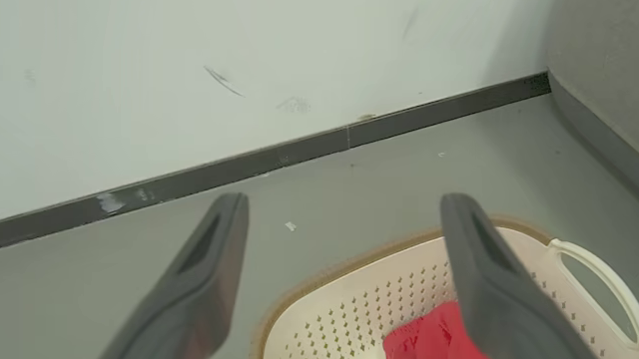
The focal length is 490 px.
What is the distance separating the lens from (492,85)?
73.4 cm

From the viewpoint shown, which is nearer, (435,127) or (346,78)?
(346,78)

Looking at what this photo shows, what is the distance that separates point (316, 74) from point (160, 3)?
21.0cm

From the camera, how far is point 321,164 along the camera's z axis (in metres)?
0.726

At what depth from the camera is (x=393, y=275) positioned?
0.452 meters

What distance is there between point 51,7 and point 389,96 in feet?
1.415

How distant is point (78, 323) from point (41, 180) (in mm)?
191

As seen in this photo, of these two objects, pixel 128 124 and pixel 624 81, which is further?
pixel 128 124

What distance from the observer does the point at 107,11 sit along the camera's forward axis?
508 millimetres

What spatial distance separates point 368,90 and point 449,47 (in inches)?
5.04

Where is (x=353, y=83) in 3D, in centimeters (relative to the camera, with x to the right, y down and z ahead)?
(4.9, -13.2, 66.1)

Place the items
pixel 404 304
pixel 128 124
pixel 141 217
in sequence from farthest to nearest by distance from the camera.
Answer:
1. pixel 141 217
2. pixel 128 124
3. pixel 404 304

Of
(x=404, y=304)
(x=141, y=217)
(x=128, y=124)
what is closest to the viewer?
(x=404, y=304)

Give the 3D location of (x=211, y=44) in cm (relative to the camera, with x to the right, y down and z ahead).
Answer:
(-12.5, -15.8, 56.6)

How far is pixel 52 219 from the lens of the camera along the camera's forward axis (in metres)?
0.693

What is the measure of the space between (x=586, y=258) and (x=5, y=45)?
593 millimetres

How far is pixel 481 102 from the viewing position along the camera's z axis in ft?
2.460

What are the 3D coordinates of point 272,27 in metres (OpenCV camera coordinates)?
(-0.055, -0.181, 0.569)

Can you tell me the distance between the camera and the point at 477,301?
0.080m

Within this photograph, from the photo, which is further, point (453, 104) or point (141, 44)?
point (453, 104)

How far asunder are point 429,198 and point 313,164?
0.182 m

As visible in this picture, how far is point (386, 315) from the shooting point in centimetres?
49.0

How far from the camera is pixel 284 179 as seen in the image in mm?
713
